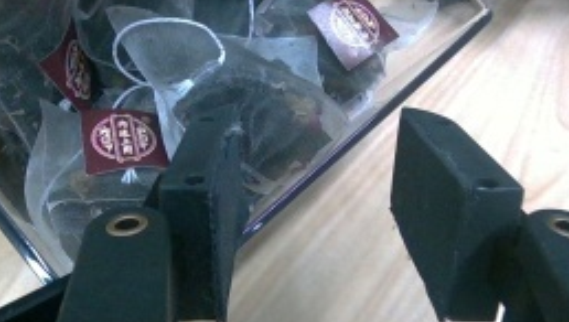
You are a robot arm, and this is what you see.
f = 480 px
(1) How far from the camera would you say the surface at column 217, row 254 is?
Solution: 3 inches.
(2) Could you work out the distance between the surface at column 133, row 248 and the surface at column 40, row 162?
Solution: 2 inches.
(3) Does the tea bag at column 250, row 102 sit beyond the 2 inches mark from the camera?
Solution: Yes.
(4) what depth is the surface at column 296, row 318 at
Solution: 6 inches.
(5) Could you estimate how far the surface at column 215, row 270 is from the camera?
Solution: 3 inches.
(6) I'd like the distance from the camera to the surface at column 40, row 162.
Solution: 4 inches.
